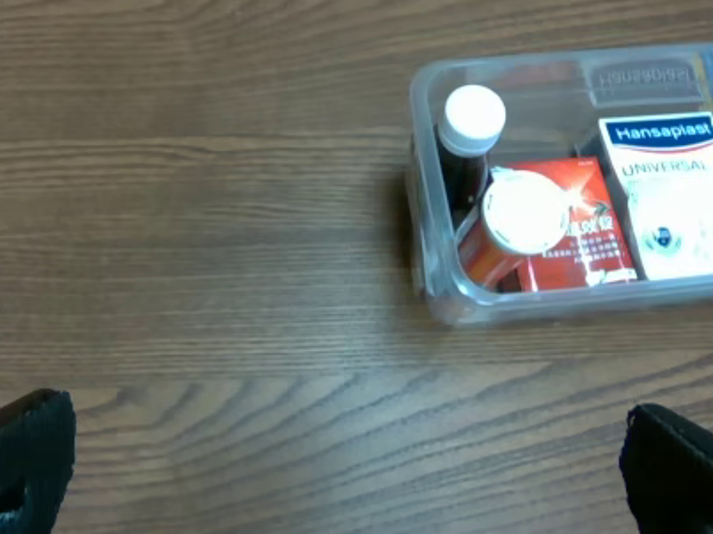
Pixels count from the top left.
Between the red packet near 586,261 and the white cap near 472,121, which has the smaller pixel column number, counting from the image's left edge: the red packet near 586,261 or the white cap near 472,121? the white cap
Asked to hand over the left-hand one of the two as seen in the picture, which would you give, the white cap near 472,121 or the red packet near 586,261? the white cap
